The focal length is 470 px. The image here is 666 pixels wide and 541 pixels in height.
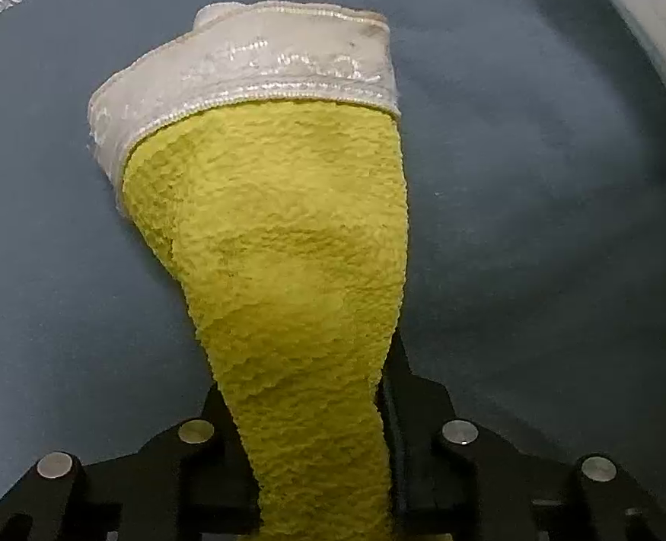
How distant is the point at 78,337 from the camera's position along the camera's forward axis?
0.13 m

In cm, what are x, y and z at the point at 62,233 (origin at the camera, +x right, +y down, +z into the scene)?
(-9.0, -1.1, 13.8)

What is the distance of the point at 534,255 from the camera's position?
122 millimetres

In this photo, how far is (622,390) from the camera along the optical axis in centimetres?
11.5

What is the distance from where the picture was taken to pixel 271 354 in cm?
8.0

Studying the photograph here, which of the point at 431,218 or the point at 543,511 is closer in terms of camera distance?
the point at 543,511

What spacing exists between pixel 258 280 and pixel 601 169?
0.353 feet

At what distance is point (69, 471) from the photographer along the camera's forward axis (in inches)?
2.77

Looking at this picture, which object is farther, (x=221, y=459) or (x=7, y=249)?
(x=7, y=249)

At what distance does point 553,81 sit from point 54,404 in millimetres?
190

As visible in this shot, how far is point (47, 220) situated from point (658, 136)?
0.682 ft

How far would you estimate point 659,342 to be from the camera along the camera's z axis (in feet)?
0.38

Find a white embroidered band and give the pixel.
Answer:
(275,68)

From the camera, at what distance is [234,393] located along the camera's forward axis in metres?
0.08

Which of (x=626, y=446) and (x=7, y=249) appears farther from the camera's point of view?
(x=7, y=249)

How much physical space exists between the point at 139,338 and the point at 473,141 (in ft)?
0.37

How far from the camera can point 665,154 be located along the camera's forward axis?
0.404ft

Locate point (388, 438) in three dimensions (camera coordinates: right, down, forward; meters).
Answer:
(0.011, 0.032, 0.085)
